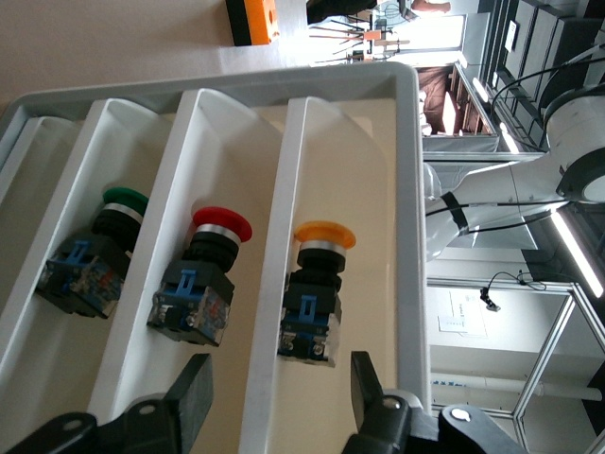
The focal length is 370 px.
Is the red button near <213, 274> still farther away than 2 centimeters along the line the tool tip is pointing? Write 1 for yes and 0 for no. 1
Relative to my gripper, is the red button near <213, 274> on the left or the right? Should be left.
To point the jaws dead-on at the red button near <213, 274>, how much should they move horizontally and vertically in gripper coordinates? You'd move 4.0 centimeters left and 3.6 centimeters up.
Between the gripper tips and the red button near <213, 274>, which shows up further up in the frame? The red button near <213, 274> is further up in the frame.
